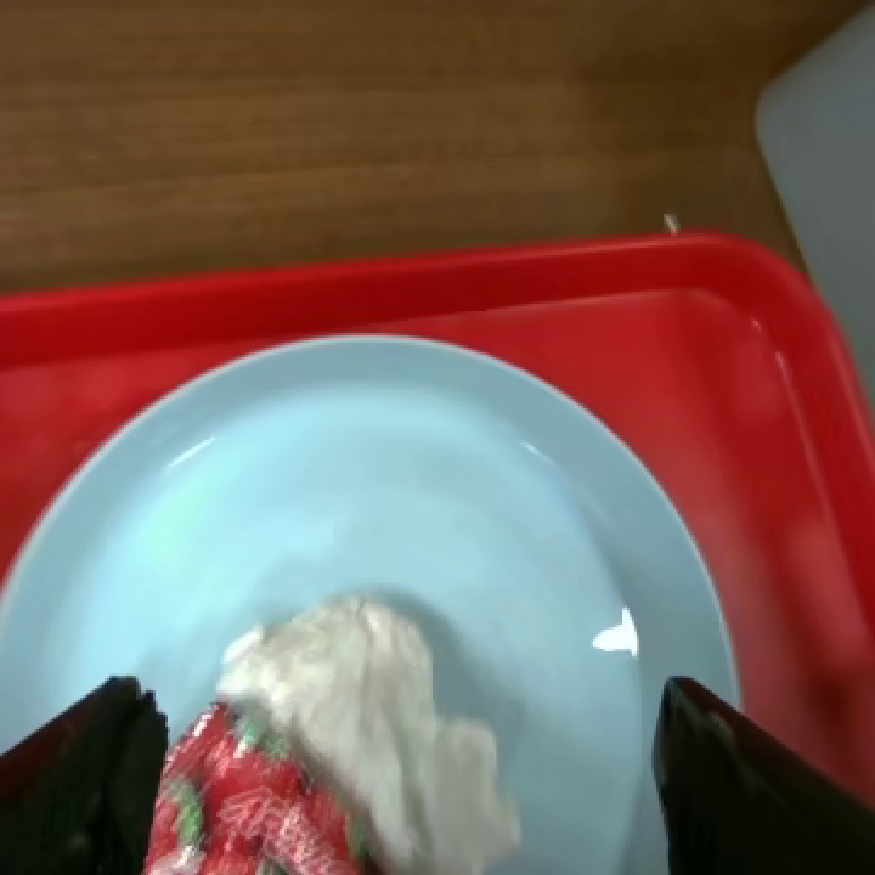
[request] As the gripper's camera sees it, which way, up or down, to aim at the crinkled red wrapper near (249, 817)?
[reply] Down.
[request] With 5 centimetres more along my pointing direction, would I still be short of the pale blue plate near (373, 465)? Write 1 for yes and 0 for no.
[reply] 1
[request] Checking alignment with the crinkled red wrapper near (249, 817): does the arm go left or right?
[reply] Left.
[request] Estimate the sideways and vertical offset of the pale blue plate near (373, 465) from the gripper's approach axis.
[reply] The gripper should go 0.9 centimetres to the left and 2.7 centimetres down.
